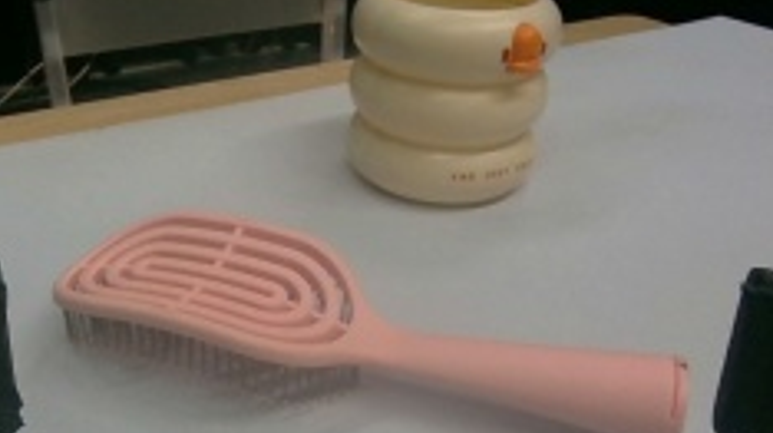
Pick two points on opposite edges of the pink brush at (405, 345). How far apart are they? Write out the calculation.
True size ≈ 21.4 cm
Endpoints: (83, 259), (682, 420)
Size in pixels = sqrt((682 - 83)^2 + (420 - 259)^2) = 620 px
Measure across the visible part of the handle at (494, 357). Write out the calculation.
True size ≈ 9.9 cm
Endpoints: (380, 327), (686, 408)
Size in pixels = sqrt((686 - 380)^2 + (408 - 327)^2) = 317 px
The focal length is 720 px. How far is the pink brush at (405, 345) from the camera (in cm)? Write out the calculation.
Distance from the camera = focal length * true size / size in pixels = 720 * 21.4 / 620 = 24.9 cm
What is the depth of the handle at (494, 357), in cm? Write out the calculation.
Distance from the camera = focal length * true size / size in pixels = 720 * 9.9 / 317 = 22.5 cm
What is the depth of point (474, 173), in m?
0.359
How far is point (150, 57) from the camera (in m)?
2.178
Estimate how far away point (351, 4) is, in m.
2.203
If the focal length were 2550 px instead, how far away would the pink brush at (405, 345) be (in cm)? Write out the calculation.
Distance from the camera = focal length * true size / size in pixels = 2550 * 21.4 / 620 = 88.0 cm
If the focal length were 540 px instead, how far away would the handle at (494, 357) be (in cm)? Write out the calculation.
Distance from the camera = focal length * true size / size in pixels = 540 * 9.9 / 317 = 16.9 cm
